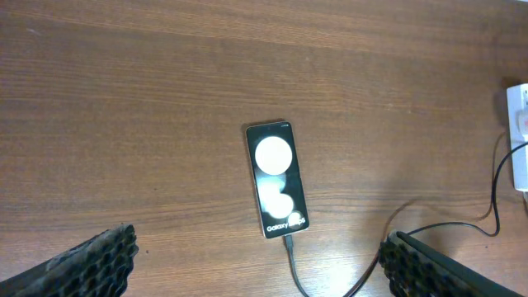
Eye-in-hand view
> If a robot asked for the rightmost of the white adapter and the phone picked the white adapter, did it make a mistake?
no
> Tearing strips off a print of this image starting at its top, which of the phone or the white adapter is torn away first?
the white adapter
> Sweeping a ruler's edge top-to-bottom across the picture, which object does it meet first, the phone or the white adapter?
the white adapter
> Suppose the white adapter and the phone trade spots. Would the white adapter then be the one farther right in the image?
no
